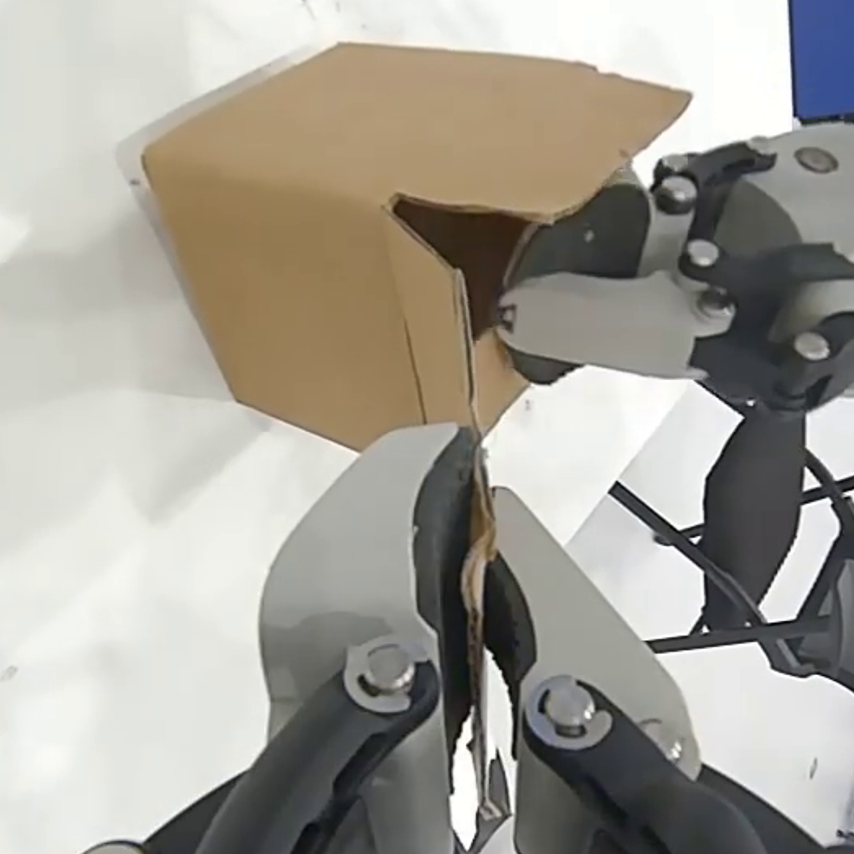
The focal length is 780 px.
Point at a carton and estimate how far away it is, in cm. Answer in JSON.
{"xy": [294, 272], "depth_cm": 18.7}
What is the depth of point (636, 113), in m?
0.19
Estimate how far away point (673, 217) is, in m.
0.19
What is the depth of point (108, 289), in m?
0.21
